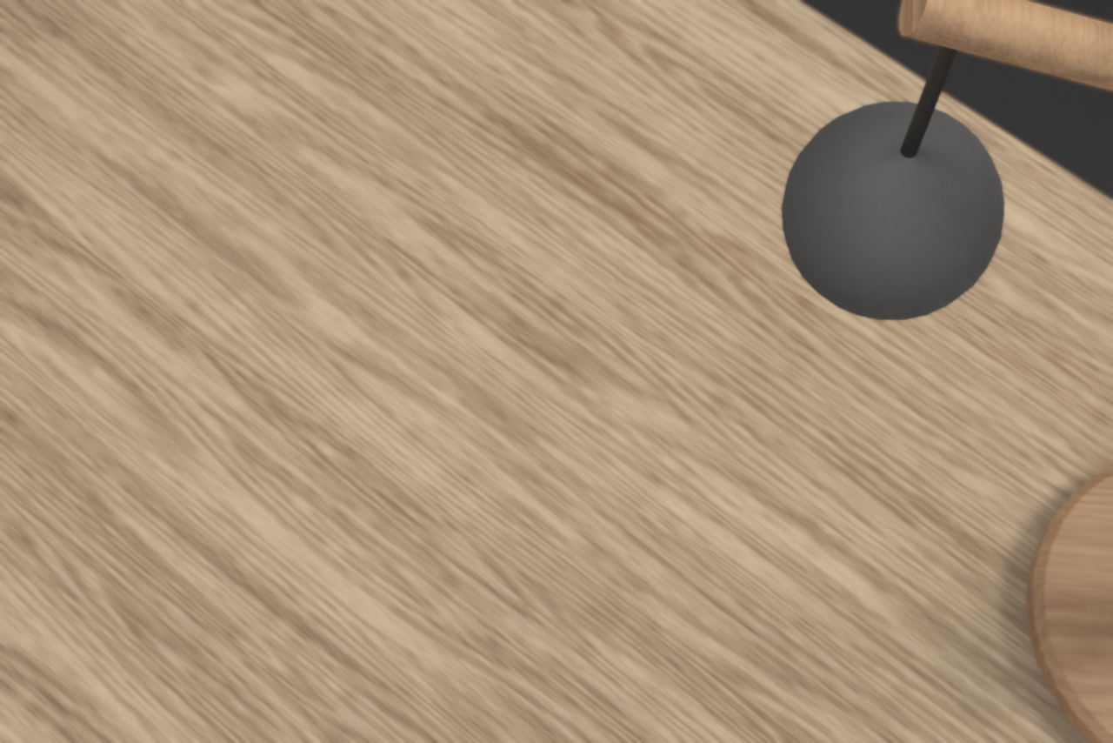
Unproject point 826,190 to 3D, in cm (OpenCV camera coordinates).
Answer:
(5.1, -3.4, 29.7)

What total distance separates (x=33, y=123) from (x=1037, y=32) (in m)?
0.466

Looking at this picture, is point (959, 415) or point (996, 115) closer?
point (959, 415)

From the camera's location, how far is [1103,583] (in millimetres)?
532

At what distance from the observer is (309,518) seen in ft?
1.822

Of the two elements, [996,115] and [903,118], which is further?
[996,115]

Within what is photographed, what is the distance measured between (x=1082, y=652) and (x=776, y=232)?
7.42 inches

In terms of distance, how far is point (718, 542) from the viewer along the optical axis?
1.811ft

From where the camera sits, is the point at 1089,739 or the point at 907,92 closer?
the point at 1089,739

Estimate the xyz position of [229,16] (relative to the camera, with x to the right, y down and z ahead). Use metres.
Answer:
(-0.133, -0.144, 0.642)

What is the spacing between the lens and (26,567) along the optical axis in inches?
21.56

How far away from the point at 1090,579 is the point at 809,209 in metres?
0.286

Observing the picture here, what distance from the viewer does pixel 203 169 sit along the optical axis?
61.3 cm

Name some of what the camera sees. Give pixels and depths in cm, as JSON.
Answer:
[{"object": "ball", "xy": [892, 212], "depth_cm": 29.1}]

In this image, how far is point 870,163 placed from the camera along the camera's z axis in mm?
293

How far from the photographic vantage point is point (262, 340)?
22.96 inches

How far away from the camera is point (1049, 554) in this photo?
1.759 ft

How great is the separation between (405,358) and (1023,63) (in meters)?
0.352
